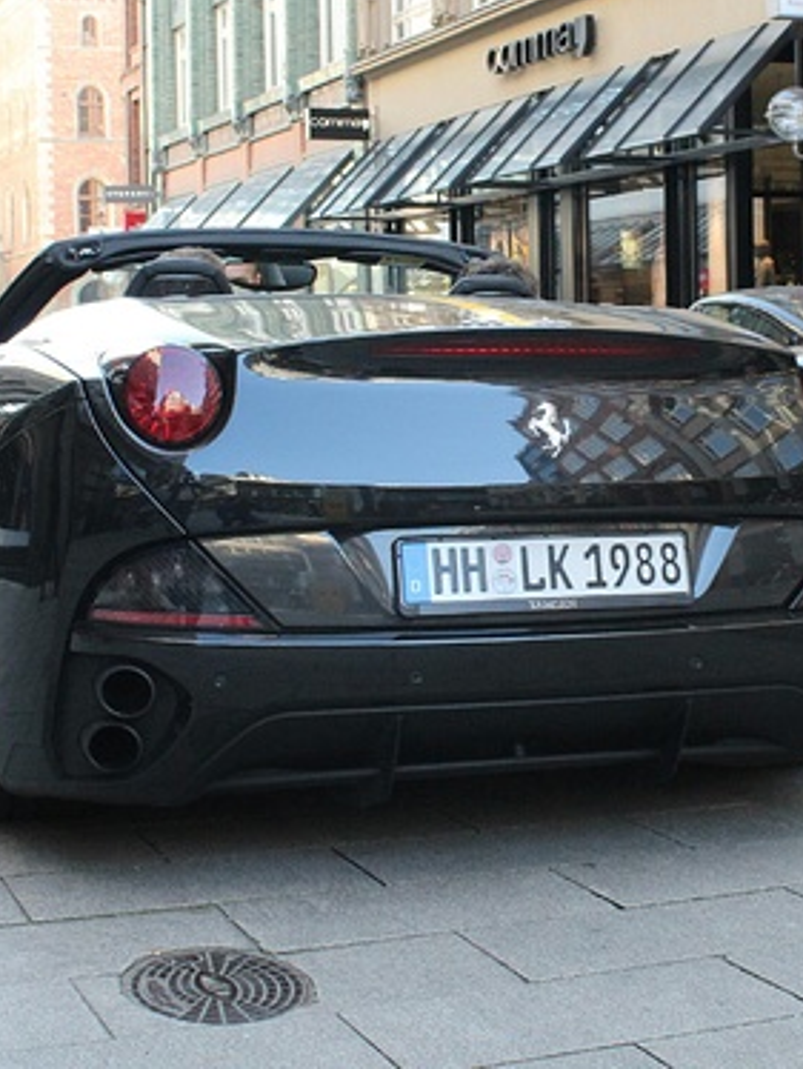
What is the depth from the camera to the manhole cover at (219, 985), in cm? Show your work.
Opposite edges: (120, 985), (314, 985)
Real size parallel to the image plane ≈ 31.2 cm
Size in the image = 314 - 120 = 194 px
Focal length ≈ 1950 px
Depth = focal length · real size / size in the image = 1950 · 31.2 / 194 = 313.6 cm
